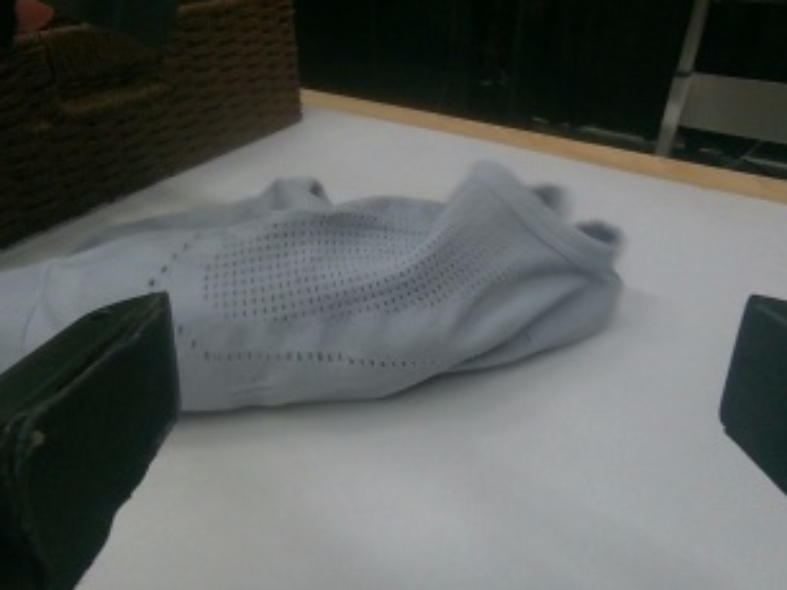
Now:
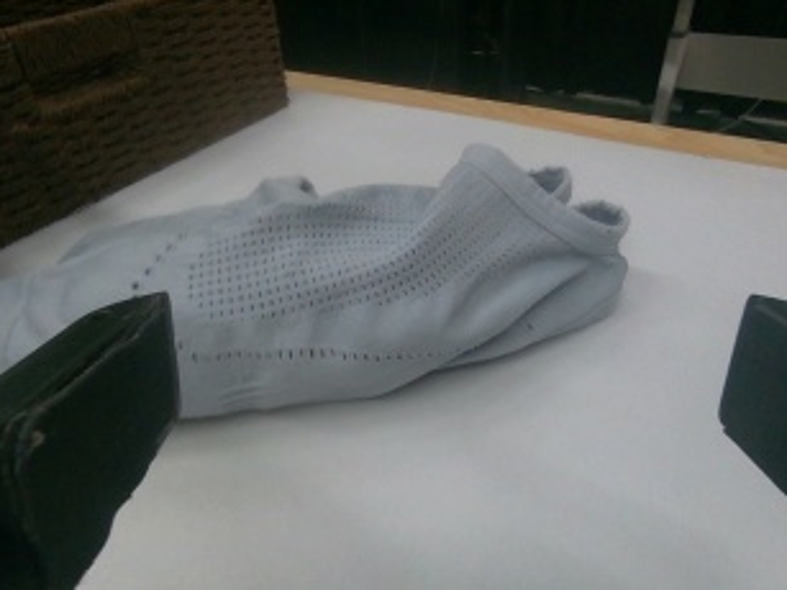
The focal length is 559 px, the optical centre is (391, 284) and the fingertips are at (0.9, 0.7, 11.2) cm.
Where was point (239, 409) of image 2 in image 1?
[245, 405]
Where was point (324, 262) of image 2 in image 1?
[335, 269]
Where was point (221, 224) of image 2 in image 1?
[237, 227]
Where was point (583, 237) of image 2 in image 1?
[582, 254]
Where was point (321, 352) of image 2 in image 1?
[329, 356]
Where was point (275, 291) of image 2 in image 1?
[288, 295]
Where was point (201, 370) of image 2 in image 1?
[211, 368]
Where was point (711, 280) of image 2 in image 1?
[705, 302]
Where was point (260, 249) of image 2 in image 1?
[274, 254]
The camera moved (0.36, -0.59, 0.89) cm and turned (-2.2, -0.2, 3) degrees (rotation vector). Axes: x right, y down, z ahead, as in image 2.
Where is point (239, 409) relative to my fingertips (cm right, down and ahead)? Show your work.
Same point in image 1: (245, 405)
Lens distortion: small
Without the rotation = (245, 405) rotated by (2.2, 0.2, -3) degrees = (254, 390)
Parallax in y = 390 − 409 = -19 px
Pixels from centre = 390 − 284 = 106 px
Depth = (focal length × move down − pixels from centre × move ahead) / parallax = (559 × (-0.59) − 106 × 0.89) / (-19) = (-329.81 − 94.34) / (-19) = -424.15 / (-19) = 22.3 cm
Right of the camera = (x − centre x) × depth / focal length = (239 − 391) × 22.3 / 559 = -6.1 cm
Down from the camera = (y − centre y) × depth / focal length = (409 − 284) × 22.3 / 559 = 5.0 cm
Offset = (right, down, depth) − fingertips = (-6.1, 5.0, 22.3) − (0.9, 0.7, 11.2) = (-7.0, 4.3, 11.1) cm
Between the fingers? no
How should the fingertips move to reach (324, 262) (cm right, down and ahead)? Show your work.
Same point in image 1: (335, 269)
Lens distortion: small
Without the rotation = (335, 269) rotated by (2.2, 0.2, -3) degrees = (336, 250)
Parallax in x = 336 − 324 = 12 px
Pixels from centre = 336 − 391 = -55 px
Depth = (focal length × move right − pixels from centre × move ahead) / parallax = (559 × 0.36 − (-55) × 0.89) / 12 = (201.24 − (-48.95)) / 12 = 250.19 / 12 = 20.8 cm
Right of the camera = (x − centre x) × depth / focal length = (324 − 391) × 20.8 / 559 = -2.5 cm
Down from the camera = (y − centre y) × depth / focal length = (262 − 284) × 20.8 / 559 = -0.8 cm
Offset = (right, down, depth) − fingertips = (-2.5, -0.8, 20.8) − (0.9, 0.7, 11.2) = (-3.4, -1.5, 9.6) cm
Between the fingers? no
